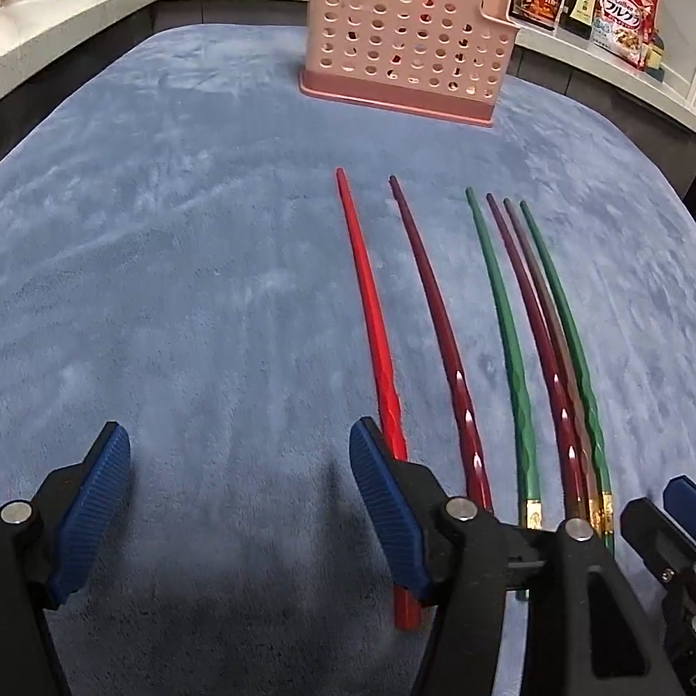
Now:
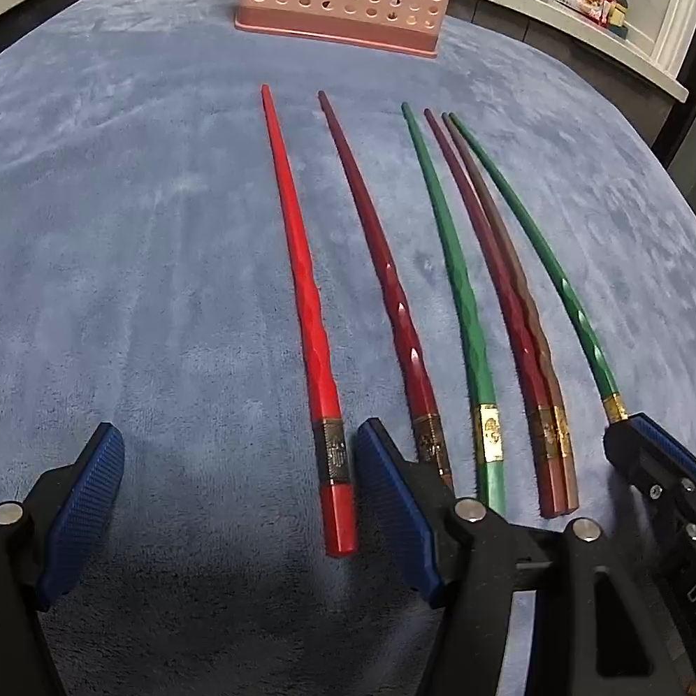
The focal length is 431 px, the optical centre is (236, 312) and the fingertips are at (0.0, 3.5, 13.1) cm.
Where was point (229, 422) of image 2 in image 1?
[320, 519]
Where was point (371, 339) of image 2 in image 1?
[441, 443]
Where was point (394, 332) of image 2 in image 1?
[460, 434]
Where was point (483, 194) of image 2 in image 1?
[541, 290]
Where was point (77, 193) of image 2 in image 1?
[168, 285]
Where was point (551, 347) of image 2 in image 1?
[590, 442]
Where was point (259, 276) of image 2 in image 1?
[347, 382]
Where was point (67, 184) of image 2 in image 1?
[157, 272]
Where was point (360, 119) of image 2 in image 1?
[430, 209]
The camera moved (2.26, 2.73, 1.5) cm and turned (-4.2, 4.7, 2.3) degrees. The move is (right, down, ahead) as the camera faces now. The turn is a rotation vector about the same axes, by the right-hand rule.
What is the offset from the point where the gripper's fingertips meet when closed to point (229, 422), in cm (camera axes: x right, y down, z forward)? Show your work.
Same point in image 1: (320, 519)
Lens distortion: too large to triangulate
Depth ≈ 12.4 cm
Right of the camera = (x − centre x) × depth / focal length = (229 − 236) × 12.4 / 431 = -0.2 cm
Down from the camera = (y − centre y) × depth / focal length = (422 − 312) × 12.4 / 431 = 3.2 cm
From the fingertips = (right, down, depth) − fingertips = (-0.2, 3.2, 12.4) − (0.0, 3.5, 13.1) = (-0.2, -0.3, -0.7) cm
If I closed now, would that point be between the fingertips? yes
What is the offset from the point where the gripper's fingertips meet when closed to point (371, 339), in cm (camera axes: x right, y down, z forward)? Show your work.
Same point in image 1: (441, 443)
Lens distortion: too large to triangulate
Depth ≈ 14.2 cm
Right of the camera ≈ 4.6 cm
Down from the camera ≈ 0.9 cm
From the fingertips = (right, down, depth) − fingertips = (4.6, 0.9, 14.2) − (0.0, 3.5, 13.1) = (4.6, -2.6, 1.1) cm
If I closed now, would that point be between the fingertips? no
